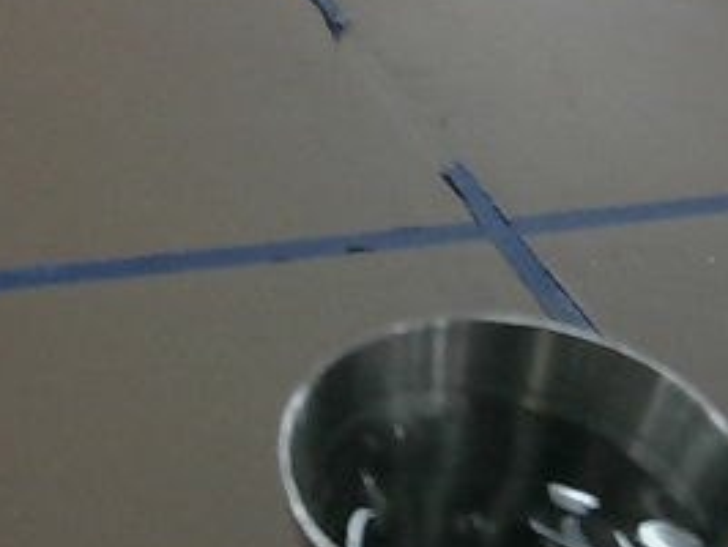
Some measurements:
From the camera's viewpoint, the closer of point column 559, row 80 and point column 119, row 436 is point column 119, row 436.
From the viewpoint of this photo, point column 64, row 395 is 31 cm away.
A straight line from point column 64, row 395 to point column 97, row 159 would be 12 cm long.
